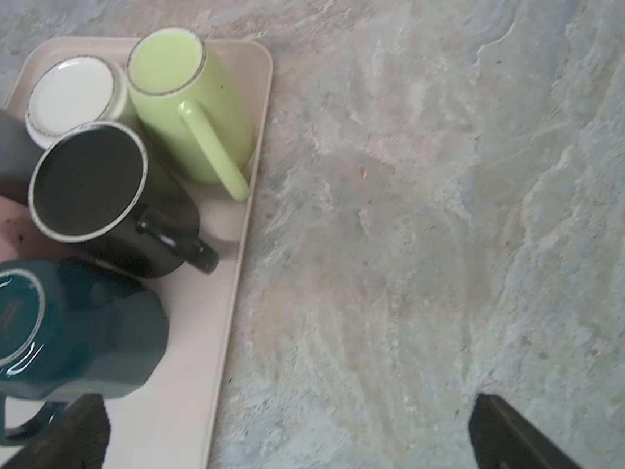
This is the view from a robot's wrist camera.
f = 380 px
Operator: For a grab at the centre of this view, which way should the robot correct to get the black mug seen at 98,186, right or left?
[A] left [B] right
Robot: A
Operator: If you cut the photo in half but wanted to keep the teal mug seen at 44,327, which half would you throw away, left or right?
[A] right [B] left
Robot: A
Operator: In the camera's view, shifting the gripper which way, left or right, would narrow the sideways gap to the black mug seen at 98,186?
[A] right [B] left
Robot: B
